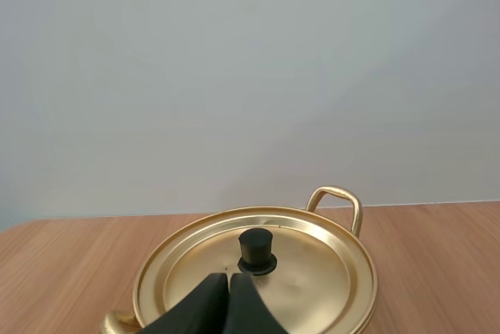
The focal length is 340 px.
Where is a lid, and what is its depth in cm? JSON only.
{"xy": [311, 267], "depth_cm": 24.2}
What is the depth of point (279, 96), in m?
0.376
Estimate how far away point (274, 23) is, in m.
0.340
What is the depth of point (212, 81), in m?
0.367
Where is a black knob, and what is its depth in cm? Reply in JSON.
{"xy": [257, 260], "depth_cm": 22.3}
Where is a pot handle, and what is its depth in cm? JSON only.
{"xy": [340, 193], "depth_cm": 28.4}
